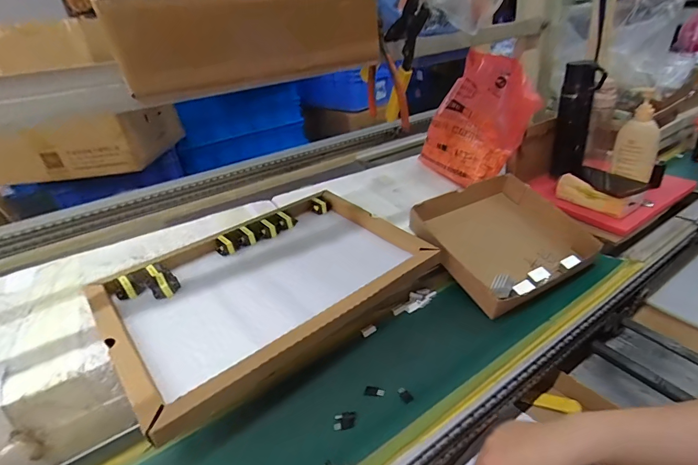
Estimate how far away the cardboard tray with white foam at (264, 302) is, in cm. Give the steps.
Edge pixels: (122, 387), (436, 247)
Actual span ≈ 46.8 cm
Span in the image = √((436 − 122)² + (387 − 247)²) = 344 px
Focal length ≈ 390 px
Distance = focal length × actual span / span in the image = 390 × 46.8 / 344 = 53.1 cm
